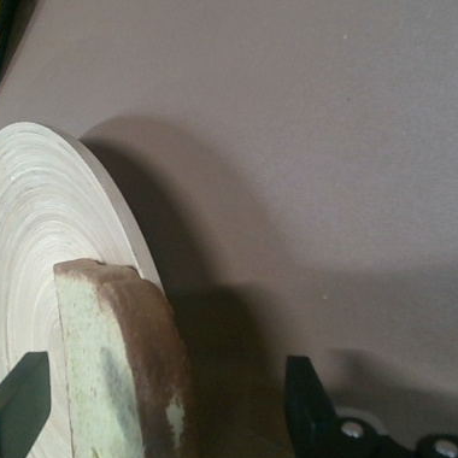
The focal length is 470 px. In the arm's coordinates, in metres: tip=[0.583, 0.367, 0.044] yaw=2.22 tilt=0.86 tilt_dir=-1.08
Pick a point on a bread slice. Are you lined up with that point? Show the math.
Bread slice: at (121, 376)
Where the gripper would land if lowered vertically: (171, 374)
Gap right in the picture ≈ -0.001 m
Gap up in the picture ≈ 0.003 m
Picture right, in the arm's axes = (cos(yaw), sin(yaw)) = (cos(2.22), sin(2.22)) = (-0.605, 0.797)
Picture up, in the arm's axes = (-sin(yaw), cos(yaw)) = (-0.797, -0.605)
Move = gap right × picture right + gap up × picture up = -0.001 × (-0.605, 0.797) + 0.003 × (-0.797, -0.605) = (-0.002, -0.003) m
Target = tip + move = (0.583, 0.367) + (-0.002, -0.003) = (0.581, 0.364) m
Length of the move = √((-0.002)² + (-0.003)²) = 0.004 m
Lined up (within 0.02 m)? 0.004 < 0.02, so yes
